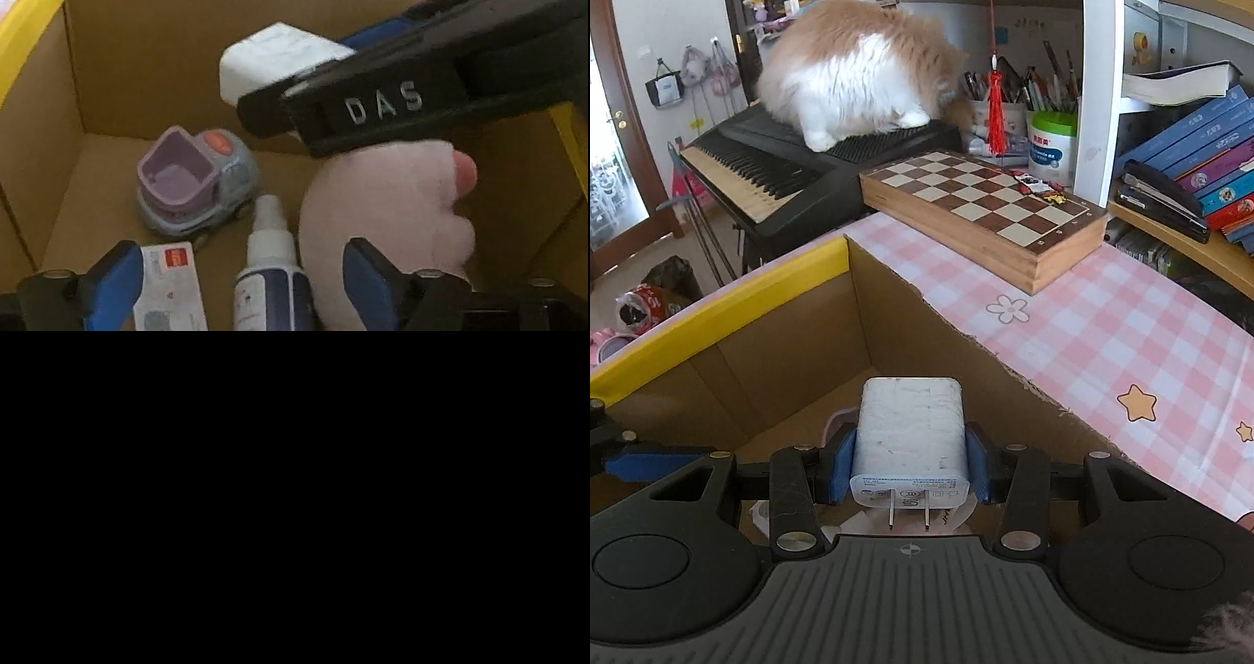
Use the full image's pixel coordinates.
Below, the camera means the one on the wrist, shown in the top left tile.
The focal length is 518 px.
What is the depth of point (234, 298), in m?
0.209
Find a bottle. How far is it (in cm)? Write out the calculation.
Location: (275, 313)
Endpoints: (234, 293), (310, 292)
Size in the image = √((310 - 234)² + (293 - 292)²) = 76 px
Real size ≈ 3.1 cm
Distance from the camera = focal length · real size / size in the image = 518 · 3.1 / 76 = 21.1 cm
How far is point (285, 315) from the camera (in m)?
0.192
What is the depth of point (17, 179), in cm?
20.2
